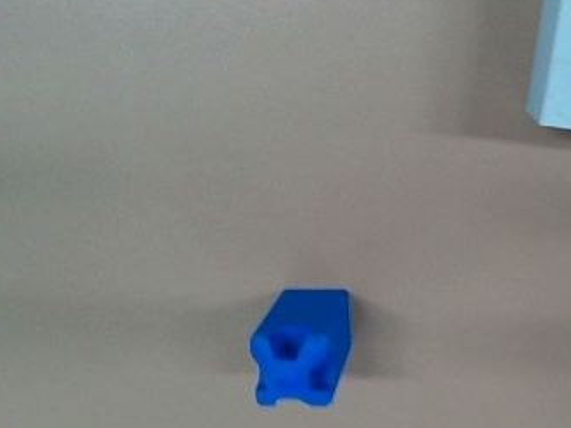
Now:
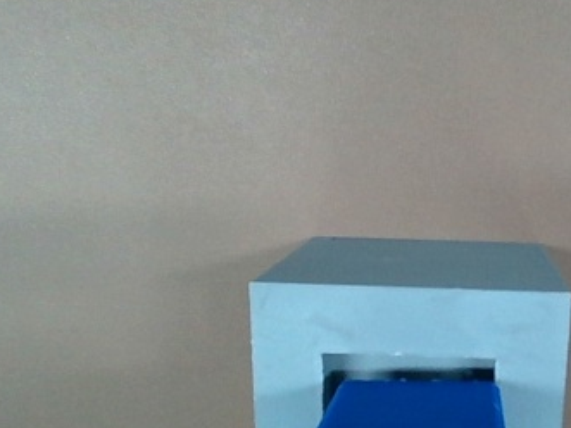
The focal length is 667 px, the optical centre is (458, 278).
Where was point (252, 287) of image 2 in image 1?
out of view
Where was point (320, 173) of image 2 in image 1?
out of view
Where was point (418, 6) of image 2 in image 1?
out of view
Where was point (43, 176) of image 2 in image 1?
out of view
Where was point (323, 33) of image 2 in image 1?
out of view
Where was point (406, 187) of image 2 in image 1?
out of view
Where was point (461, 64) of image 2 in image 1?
out of view
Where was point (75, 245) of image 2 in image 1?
out of view
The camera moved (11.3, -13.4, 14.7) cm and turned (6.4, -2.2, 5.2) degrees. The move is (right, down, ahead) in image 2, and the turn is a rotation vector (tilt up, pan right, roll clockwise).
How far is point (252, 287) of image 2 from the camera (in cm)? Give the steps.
Same point in image 1: out of view, so can't triangulate
Depth by eye ≈ 18.5 cm
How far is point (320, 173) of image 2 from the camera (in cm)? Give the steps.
Same point in image 1: out of view, so can't triangulate
Depth by eye ≈ 25.6 cm
